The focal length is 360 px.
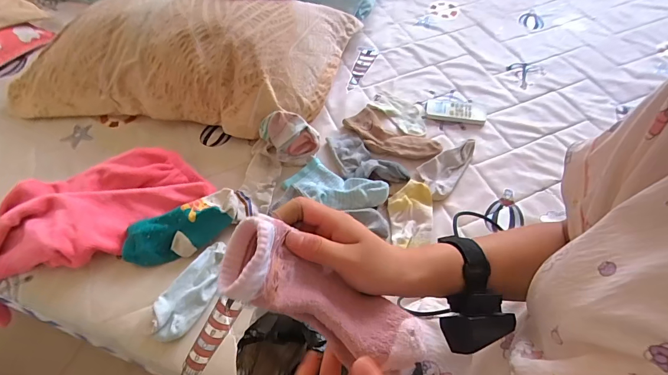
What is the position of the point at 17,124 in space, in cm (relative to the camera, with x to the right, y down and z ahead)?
(-70.4, -14.0, 80.8)

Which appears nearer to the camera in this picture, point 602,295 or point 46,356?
point 602,295

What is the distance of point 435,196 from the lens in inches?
27.13

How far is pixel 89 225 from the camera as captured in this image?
2.009 ft

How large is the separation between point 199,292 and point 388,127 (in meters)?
0.501

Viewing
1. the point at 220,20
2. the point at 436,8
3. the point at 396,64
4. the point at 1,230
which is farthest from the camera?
the point at 436,8

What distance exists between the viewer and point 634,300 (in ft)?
0.686

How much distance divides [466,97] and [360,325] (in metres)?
0.709

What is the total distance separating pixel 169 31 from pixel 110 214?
389mm

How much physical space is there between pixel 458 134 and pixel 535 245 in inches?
18.59

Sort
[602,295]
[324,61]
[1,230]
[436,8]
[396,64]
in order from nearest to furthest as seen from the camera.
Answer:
1. [602,295]
2. [1,230]
3. [324,61]
4. [396,64]
5. [436,8]

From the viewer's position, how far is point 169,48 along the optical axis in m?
0.753

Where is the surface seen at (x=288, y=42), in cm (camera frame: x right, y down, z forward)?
(-9.7, -30.7, 76.9)

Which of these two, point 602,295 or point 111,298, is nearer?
point 602,295

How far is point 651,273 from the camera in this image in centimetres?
20.5

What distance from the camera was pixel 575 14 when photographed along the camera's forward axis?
1063mm

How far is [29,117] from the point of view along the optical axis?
2.678 ft

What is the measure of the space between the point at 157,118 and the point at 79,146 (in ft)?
0.600

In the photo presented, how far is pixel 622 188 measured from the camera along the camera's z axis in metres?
0.260

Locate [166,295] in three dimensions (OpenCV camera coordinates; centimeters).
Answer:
(-26.3, 16.9, 56.8)

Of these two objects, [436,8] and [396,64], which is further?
[436,8]

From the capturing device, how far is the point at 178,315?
0.551 metres

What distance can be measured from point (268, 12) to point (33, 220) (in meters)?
0.601
